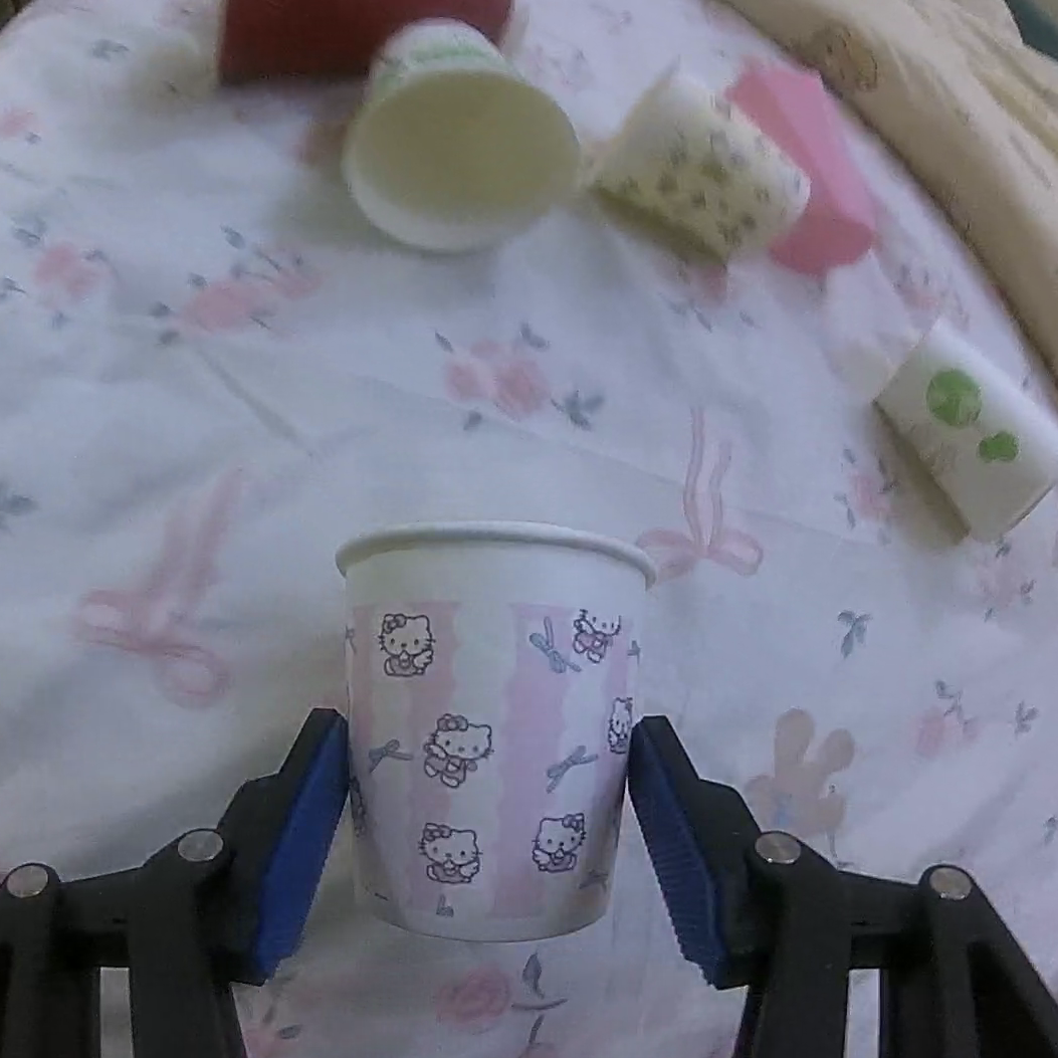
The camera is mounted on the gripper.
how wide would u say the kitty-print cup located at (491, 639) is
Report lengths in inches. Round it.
2 inches
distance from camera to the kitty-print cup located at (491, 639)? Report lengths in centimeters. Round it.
10 centimeters
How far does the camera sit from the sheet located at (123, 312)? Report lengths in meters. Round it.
0.16 meters
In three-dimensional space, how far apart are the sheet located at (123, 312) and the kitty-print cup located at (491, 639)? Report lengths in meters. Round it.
0.16 meters
